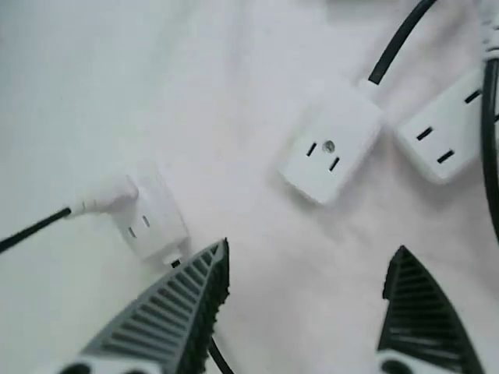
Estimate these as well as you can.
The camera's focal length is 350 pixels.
viewer distance to the socket @ (150, 224) (cm) = 19.2
the plug @ (323, 157) span across (cm) = 3.0
the socket @ (150, 224) to the plug @ (323, 157) dist (cm) = 9.9
estimated depth of the plug @ (323, 157) (cm) = 16.2
the plug @ (323, 157) longest dimension (cm) = 5.1
